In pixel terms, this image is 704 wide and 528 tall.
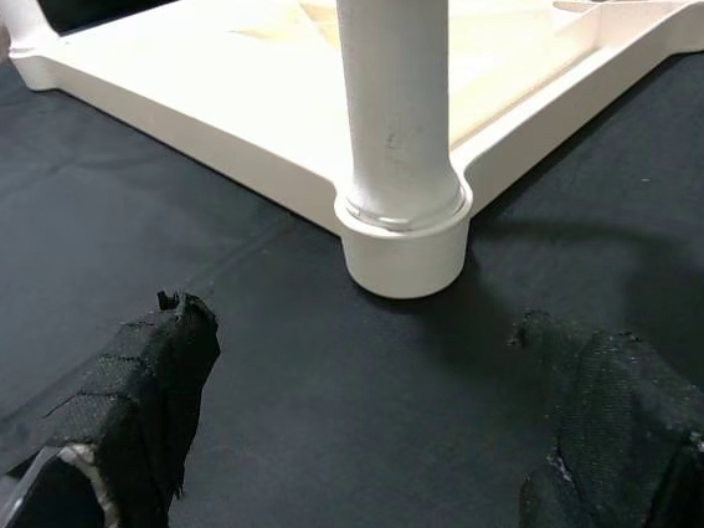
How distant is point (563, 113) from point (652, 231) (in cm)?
7.8

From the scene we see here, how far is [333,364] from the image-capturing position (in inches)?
7.06

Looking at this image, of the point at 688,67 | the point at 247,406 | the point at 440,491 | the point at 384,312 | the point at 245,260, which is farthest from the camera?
the point at 688,67

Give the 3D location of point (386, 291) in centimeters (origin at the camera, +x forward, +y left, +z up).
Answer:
(20.0, -1.3, -1.0)

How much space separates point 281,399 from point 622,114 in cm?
24.8

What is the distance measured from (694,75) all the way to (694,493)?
0.335m

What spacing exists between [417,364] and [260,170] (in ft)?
0.434

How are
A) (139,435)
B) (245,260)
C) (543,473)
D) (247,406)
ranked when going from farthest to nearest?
(245,260), (247,406), (543,473), (139,435)

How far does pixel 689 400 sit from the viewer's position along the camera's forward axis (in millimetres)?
68

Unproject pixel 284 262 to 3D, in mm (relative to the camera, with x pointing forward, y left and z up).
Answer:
(226, 30, 1)

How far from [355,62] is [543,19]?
285 millimetres

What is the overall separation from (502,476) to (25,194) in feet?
1.033

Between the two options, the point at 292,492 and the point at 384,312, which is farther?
the point at 384,312

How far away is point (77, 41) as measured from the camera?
0.499m

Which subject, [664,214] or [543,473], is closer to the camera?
[543,473]

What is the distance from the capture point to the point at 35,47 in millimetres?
468

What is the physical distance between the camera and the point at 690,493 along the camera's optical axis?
0.062m

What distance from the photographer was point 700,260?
0.639 ft

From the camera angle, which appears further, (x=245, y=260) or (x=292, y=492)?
(x=245, y=260)

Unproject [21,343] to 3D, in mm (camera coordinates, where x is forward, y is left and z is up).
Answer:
(208, 137, -33)

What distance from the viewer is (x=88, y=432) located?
6.1cm

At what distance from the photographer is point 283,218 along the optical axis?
10.01 inches

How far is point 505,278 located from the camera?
0.200 metres
